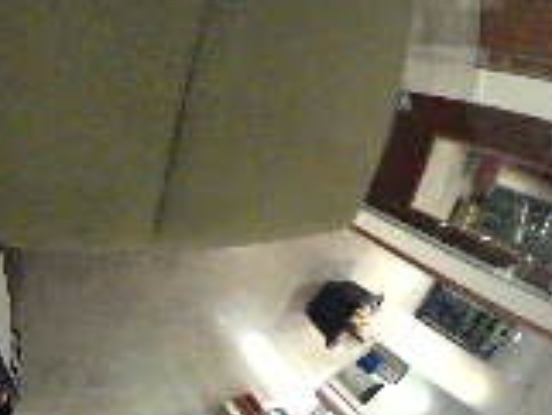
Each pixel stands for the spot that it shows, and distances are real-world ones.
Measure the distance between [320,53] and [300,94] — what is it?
8.5 centimetres

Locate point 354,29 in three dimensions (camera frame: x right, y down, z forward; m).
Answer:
(0.172, -0.332, 0.414)

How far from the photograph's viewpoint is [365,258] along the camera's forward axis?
219.5cm

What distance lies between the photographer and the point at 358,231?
62.40 inches

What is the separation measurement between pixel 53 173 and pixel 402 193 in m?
1.661

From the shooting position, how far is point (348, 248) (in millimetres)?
1875

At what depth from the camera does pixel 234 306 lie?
1.366 m

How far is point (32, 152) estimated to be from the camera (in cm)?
19.8

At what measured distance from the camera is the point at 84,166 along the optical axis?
245 millimetres

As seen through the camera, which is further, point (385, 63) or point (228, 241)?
point (385, 63)

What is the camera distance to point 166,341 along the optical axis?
1.190 meters

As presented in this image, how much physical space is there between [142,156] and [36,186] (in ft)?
0.460

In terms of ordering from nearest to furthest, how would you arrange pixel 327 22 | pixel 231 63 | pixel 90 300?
pixel 231 63, pixel 327 22, pixel 90 300

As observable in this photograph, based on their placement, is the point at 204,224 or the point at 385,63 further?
the point at 385,63

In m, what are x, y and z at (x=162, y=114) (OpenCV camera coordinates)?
(-0.138, -0.109, 0.276)

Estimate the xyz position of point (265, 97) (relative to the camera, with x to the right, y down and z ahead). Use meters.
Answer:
(-0.012, -0.162, 0.358)

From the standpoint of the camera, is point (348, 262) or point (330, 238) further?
point (348, 262)

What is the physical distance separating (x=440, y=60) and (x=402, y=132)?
53.0 centimetres

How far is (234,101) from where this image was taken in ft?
1.076

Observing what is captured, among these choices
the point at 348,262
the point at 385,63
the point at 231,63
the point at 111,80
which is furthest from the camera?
the point at 348,262

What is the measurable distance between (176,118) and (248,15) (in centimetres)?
17.5

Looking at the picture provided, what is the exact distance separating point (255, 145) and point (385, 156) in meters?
1.462

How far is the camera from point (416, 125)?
1.480 metres
